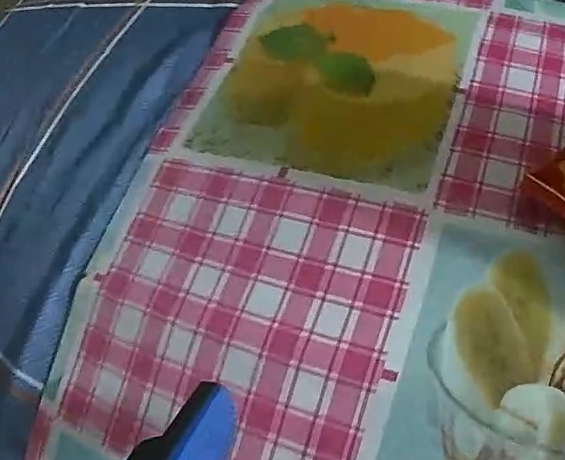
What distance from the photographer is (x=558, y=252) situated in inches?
6.06

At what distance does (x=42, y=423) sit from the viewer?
7.24 inches

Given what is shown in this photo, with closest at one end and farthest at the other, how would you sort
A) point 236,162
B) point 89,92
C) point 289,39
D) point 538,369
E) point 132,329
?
point 538,369
point 132,329
point 236,162
point 289,39
point 89,92

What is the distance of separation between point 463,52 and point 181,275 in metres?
0.158

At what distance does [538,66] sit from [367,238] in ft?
0.373

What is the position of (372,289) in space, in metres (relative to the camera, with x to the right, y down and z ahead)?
(0.031, 0.021, 0.169)

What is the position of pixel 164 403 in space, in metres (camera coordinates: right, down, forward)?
(-0.046, 0.062, 0.173)

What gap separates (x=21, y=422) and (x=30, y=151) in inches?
5.98

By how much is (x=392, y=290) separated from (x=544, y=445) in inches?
2.91

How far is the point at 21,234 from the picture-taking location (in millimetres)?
236

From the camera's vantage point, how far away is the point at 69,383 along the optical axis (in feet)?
0.617

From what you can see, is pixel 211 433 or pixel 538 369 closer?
pixel 211 433

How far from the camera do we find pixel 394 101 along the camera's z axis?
0.204 meters

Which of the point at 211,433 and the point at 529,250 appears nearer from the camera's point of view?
the point at 211,433

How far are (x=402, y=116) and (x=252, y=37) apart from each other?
0.101 metres

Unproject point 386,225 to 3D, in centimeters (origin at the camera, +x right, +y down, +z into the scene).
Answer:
(3.8, -0.2, 17.8)

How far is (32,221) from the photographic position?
23.7 cm

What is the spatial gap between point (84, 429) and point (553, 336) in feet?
0.593

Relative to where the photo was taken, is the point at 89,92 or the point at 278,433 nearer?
the point at 278,433

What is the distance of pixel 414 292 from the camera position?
16.4cm

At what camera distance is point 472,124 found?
0.189m

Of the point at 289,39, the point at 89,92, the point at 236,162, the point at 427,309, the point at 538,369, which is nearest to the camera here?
the point at 538,369

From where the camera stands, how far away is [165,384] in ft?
0.577
